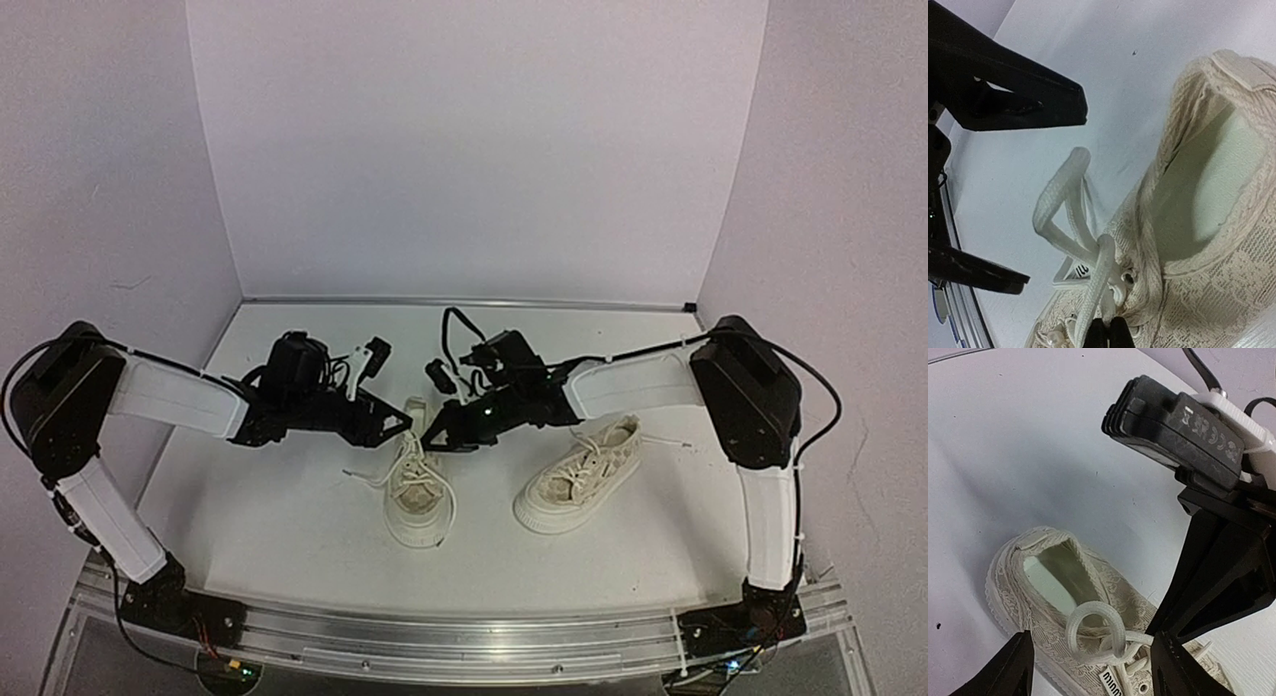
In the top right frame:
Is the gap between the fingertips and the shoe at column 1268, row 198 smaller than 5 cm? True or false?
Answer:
false
